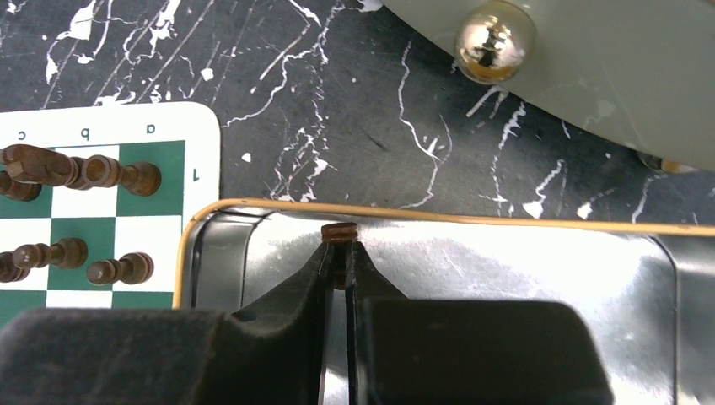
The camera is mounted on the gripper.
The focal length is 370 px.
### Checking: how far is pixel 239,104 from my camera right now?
18.0 centimeters

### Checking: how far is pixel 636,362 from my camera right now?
14.6 centimeters

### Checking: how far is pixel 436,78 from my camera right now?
16.9 centimeters

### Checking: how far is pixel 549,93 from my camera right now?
12.4 centimeters

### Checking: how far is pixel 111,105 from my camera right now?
18.9 centimeters

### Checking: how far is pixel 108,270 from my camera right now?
15.5 centimeters

